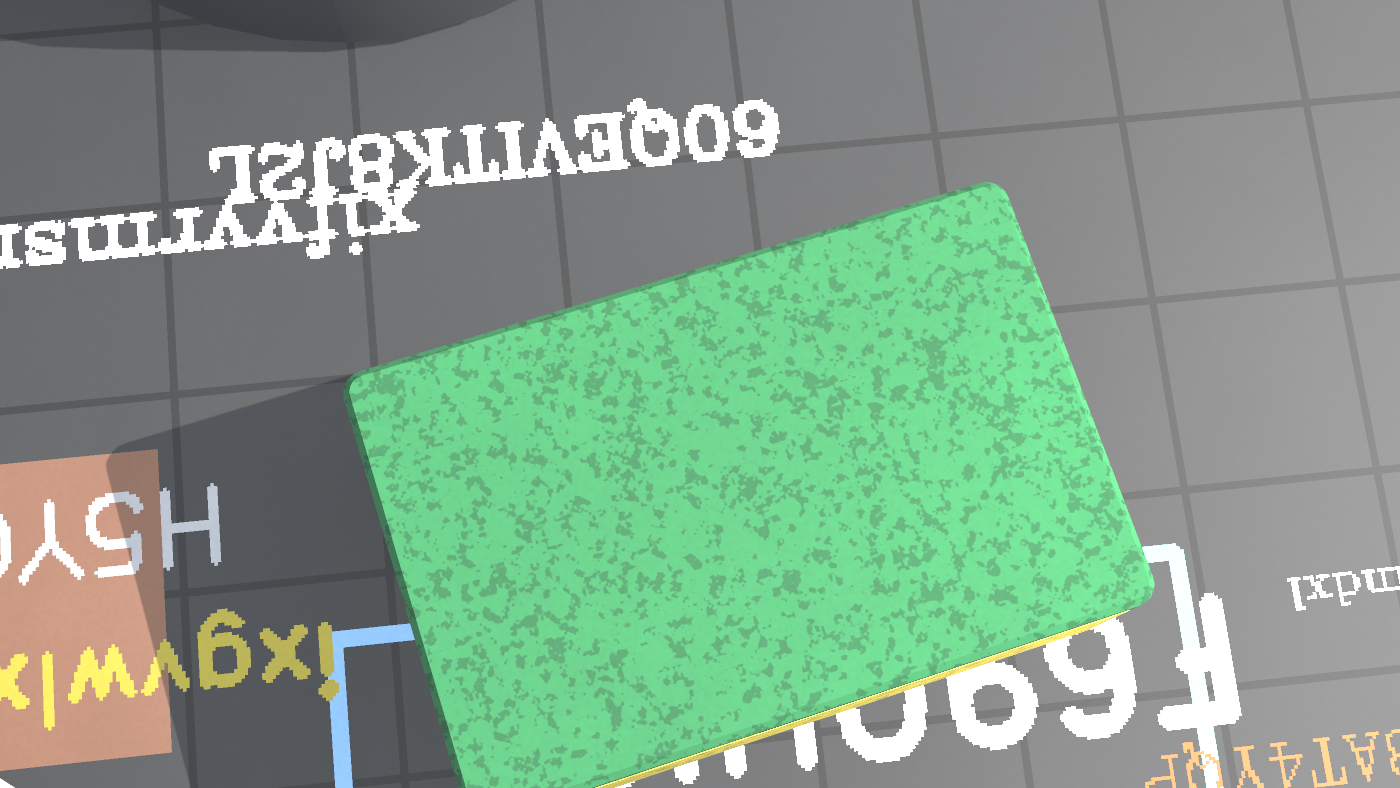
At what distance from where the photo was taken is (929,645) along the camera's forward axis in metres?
0.26

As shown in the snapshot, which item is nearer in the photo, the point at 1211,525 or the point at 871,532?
the point at 871,532

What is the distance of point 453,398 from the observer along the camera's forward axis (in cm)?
26.5

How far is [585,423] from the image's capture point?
10.44 inches

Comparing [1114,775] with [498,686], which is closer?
[498,686]

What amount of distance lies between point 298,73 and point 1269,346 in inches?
6.37

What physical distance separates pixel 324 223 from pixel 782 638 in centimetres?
10.3

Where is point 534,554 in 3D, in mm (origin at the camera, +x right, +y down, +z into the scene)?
(-22, 22, 261)

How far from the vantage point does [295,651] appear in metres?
0.29

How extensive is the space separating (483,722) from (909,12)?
0.14 metres

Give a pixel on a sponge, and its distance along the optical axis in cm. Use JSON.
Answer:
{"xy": [743, 497], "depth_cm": 26.4}

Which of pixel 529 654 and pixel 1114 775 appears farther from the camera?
pixel 1114 775

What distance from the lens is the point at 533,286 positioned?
0.998ft

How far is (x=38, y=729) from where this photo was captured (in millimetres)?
285

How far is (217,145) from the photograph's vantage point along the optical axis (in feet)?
1.01

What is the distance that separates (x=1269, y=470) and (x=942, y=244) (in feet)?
0.23

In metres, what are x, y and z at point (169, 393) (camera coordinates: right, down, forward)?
(-0.082, 0.000, 0.298)

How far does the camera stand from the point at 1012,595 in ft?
0.86
